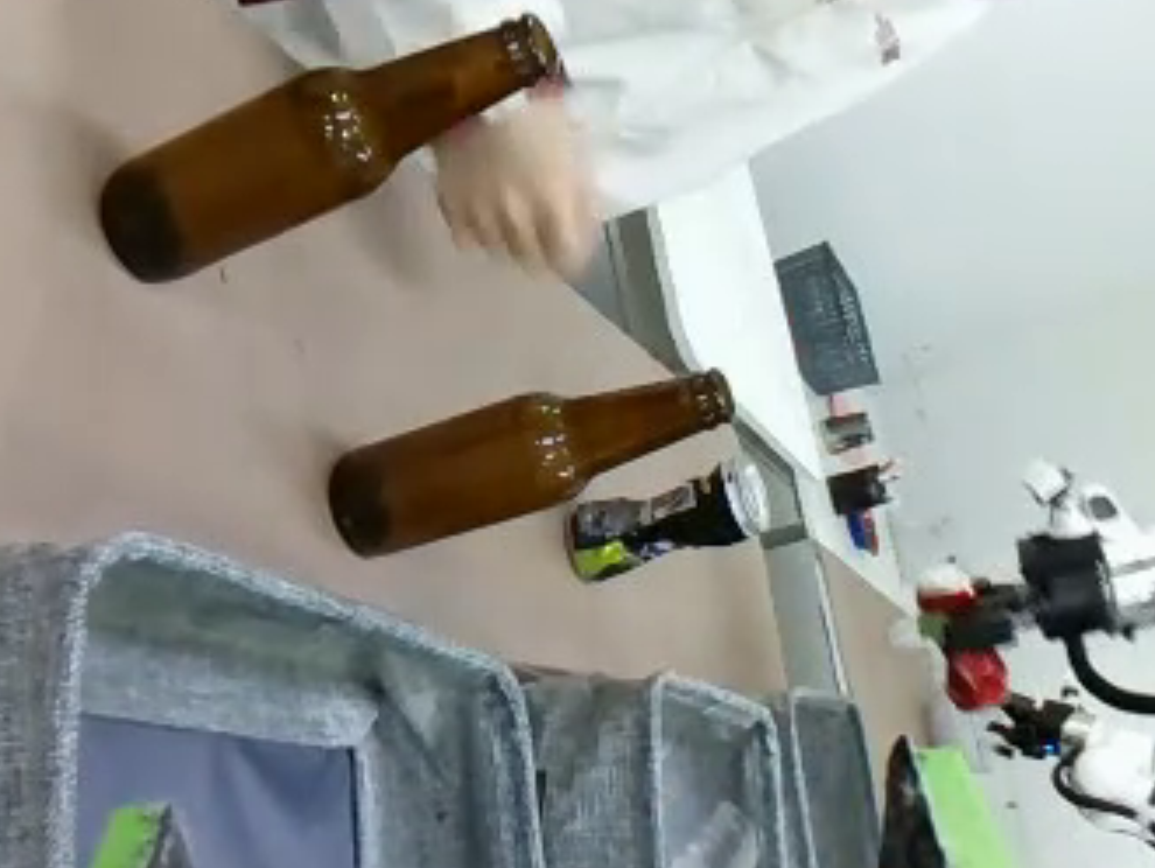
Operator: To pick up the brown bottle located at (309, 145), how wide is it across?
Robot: 0.052 m.
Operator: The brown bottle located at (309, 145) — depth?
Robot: 0.451 m.
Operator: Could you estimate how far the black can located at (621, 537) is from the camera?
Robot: 0.822 m.
